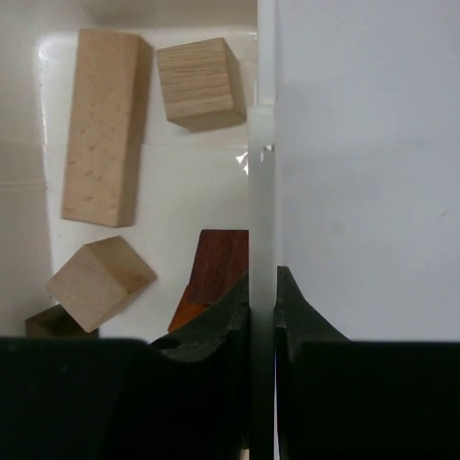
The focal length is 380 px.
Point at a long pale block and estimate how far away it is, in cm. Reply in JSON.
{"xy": [113, 59], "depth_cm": 21.3}
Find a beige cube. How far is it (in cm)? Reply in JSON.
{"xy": [200, 71], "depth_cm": 20.1}
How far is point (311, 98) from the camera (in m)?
0.336
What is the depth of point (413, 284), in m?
0.356
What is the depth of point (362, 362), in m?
0.033
